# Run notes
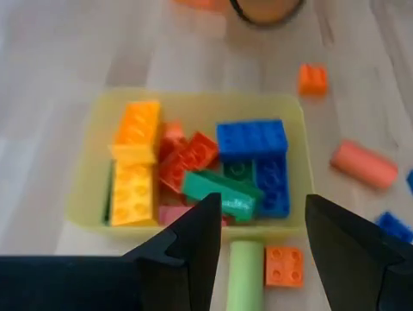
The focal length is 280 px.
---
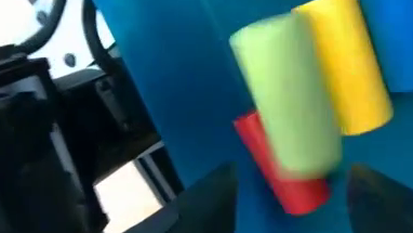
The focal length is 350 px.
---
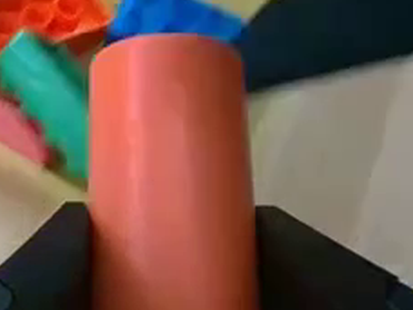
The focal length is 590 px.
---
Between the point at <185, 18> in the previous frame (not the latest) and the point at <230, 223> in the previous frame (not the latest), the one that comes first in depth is the point at <230, 223> in the previous frame (not the latest).
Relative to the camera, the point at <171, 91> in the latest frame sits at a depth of 96 mm.
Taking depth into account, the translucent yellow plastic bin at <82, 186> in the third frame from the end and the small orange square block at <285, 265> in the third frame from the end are 175 mm apart.
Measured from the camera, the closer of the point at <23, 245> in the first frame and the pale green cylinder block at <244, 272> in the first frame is the pale green cylinder block at <244, 272> in the first frame.
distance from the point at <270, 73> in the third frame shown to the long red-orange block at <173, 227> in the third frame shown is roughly 46 mm
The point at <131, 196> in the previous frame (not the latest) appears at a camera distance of 280 mm.
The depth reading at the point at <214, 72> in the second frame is 201 mm.
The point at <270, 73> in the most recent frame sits 123 mm from the camera.
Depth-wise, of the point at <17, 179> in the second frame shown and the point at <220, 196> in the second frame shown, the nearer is the point at <220, 196> in the second frame shown.
